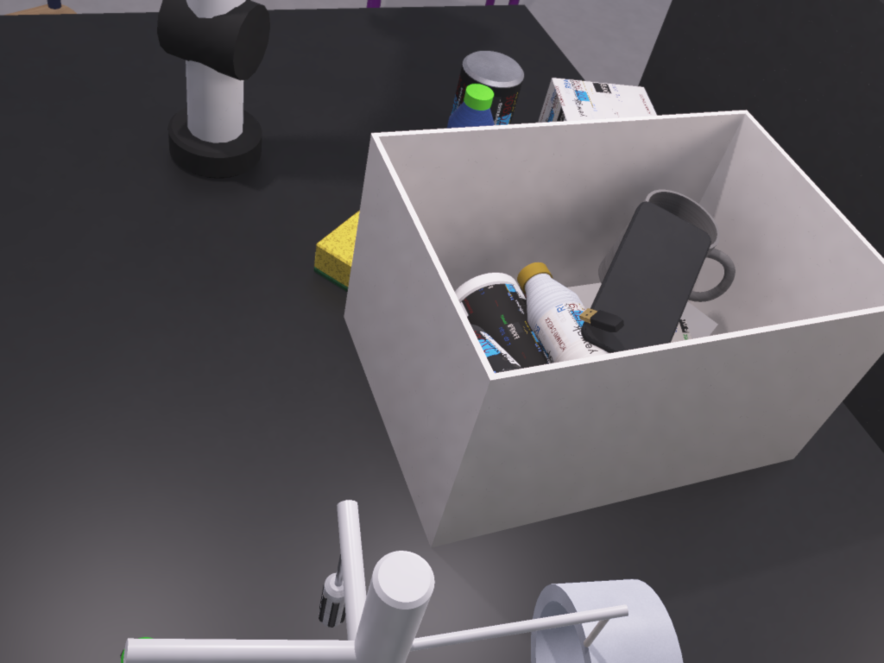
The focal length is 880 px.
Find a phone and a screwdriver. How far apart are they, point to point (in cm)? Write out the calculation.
Phone: at (649, 280), depth ~ 74.7 cm
Screwdriver: at (332, 599), depth ~ 55.1 cm
Offset in the image plane ~ 32.4 cm
Depth offset = 74.7 - 55.1 = 19.6 cm
Total distance = sqrt(offset in the image plane**2 + depth offset**2) = sqrt(32.4**2 + 19.6**2) = 37.9 cm
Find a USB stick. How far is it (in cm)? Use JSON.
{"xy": [603, 320], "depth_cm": 70.3}
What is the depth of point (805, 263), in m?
0.799
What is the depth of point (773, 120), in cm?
133.6
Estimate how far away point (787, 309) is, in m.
0.827
